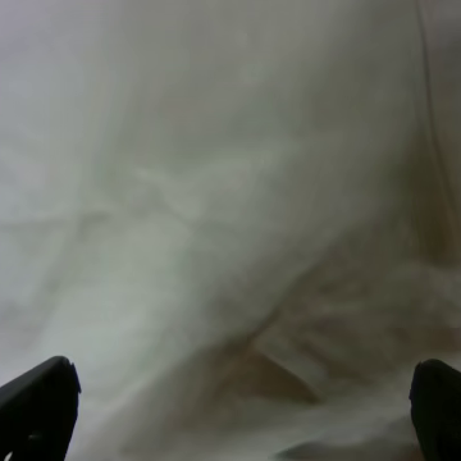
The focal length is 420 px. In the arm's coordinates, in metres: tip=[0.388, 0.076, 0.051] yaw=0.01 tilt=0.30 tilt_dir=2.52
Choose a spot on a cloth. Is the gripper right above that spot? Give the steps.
Cloth: at (200, 194)
Spot straight below the gripper: (283, 284)
Gap right in the picture ≈ -0.032 m
Gap up in the picture ≈ 0.032 m
Picture right, in the arm's axes = (cos(yaw), sin(yaw)) = (cos(0.01), sin(0.01)) = (1.000, 0.010)
Picture up, in the arm's axes = (-sin(yaw), cos(yaw)) = (-0.010, 1.000)
Move = gap right * picture right + gap up * picture up = -0.032 * (1.000, 0.010) + 0.032 * (-0.010, 1.000) = (-0.032, 0.032) m
Target = tip + move = (0.388, 0.076) + (-0.032, 0.032) = (0.356, 0.108) m
Distance to move = sqrt((-0.032)^2 + 0.032^2) = 0.045 m
Lined up (within 0.02 m)? 0.045 >= 0.02, so no
